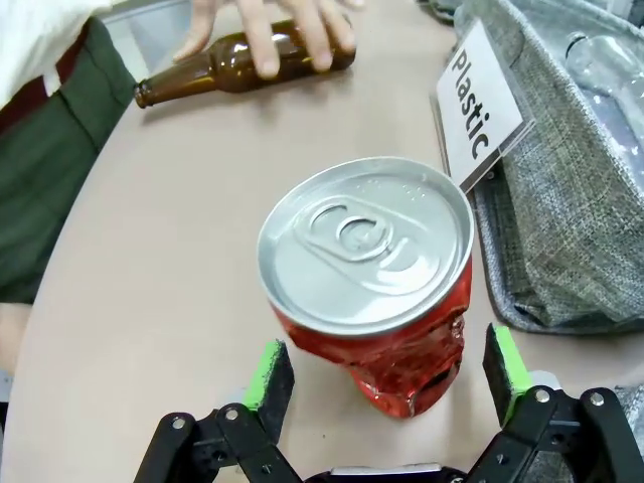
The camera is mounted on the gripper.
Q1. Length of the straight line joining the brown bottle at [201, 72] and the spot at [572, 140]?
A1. 28 centimetres.

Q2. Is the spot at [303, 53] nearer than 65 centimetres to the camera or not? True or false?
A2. True.

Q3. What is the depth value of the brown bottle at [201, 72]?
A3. 27 centimetres.

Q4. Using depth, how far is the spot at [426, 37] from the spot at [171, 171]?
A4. 29 centimetres.

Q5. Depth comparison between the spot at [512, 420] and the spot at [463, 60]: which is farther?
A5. The spot at [463, 60].

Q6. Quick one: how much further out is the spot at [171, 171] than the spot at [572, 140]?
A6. 13 centimetres.

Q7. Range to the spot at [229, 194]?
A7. 24 centimetres.

